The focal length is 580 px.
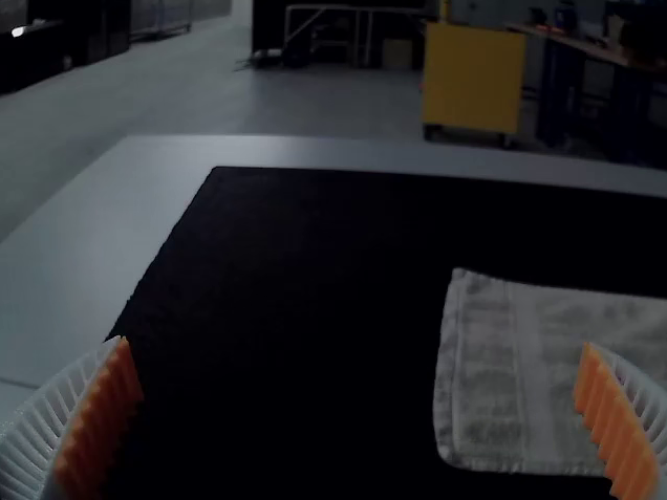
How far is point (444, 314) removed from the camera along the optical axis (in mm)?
525

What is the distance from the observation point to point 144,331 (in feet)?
1.568

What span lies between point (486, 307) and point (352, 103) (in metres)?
4.449

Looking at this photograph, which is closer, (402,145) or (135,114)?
(402,145)

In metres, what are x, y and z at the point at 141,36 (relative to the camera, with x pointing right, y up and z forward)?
(-2.608, 2.865, 6.832)

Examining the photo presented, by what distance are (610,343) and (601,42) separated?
351.0 centimetres

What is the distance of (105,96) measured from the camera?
201.46 inches

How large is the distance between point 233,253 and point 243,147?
0.444 m

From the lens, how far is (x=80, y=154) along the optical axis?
11.653 feet

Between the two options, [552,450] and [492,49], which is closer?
[552,450]

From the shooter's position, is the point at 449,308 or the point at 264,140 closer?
the point at 449,308

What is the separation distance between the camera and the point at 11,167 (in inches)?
134.08

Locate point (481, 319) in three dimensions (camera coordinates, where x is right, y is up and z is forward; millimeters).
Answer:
(136, -63, 515)

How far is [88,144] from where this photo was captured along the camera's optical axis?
3.753 m

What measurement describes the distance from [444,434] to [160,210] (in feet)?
1.650

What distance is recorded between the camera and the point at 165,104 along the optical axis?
4734 mm

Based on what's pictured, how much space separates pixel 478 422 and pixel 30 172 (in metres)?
3.651

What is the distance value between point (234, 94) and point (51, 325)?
4792 mm

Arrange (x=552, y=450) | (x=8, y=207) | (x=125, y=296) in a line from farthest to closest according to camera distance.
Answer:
(x=8, y=207), (x=125, y=296), (x=552, y=450)

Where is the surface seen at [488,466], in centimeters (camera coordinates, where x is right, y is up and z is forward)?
(10.1, -14.4, 34.8)

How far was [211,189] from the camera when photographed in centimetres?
80.8

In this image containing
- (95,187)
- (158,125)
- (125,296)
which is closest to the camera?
(125,296)

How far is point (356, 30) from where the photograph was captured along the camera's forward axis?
20.458 ft
